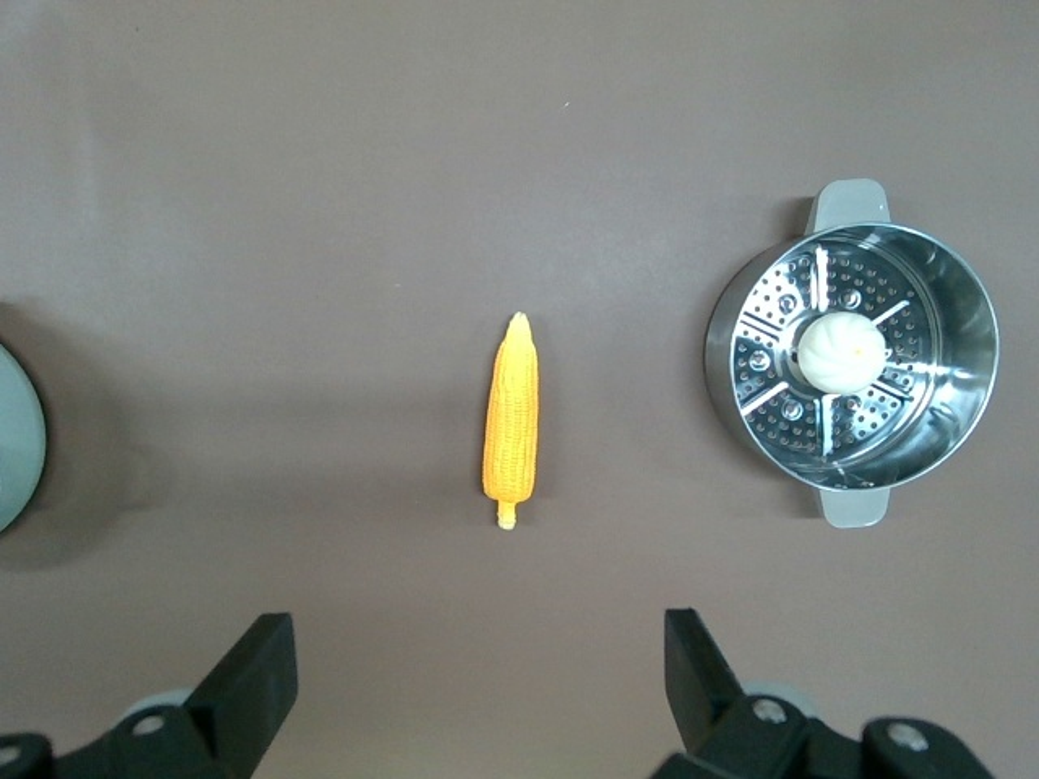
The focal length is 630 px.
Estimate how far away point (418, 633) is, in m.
0.657
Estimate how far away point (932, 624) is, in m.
0.655
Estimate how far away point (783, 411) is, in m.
0.629
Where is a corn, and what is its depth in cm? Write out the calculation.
Position in the image: (510, 445)
Edges: (505, 528), (517, 314)
Apparent span = √((517 - 505)² + (528 - 314)²) = 214 px
True span ≈ 21.1 cm
Distance = focal length · true span / apparent span = 630 · 21.1 / 214 = 62.1 cm
